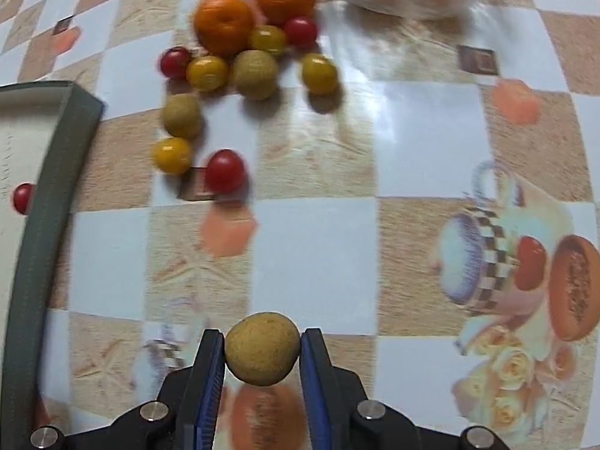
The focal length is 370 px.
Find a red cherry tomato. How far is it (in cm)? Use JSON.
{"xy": [224, 176], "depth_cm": 18.0}
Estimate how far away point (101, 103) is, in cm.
22.7
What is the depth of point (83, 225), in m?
0.22
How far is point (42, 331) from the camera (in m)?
0.22
